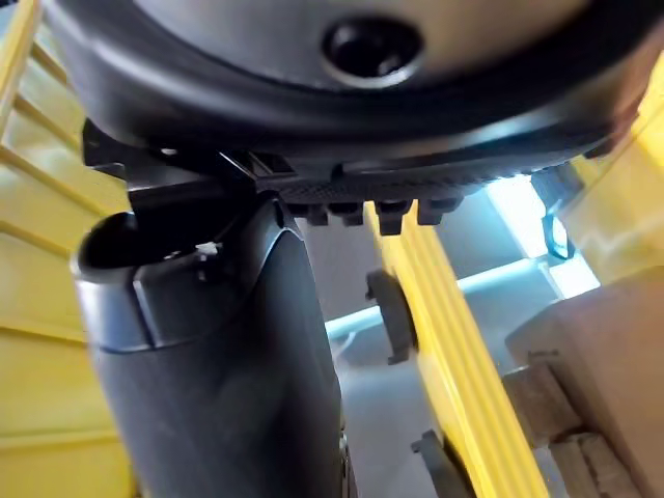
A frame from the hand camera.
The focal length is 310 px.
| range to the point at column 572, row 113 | 51 mm |
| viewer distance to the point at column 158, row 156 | 66 mm |
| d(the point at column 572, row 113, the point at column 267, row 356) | 68 mm |
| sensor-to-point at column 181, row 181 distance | 67 mm |
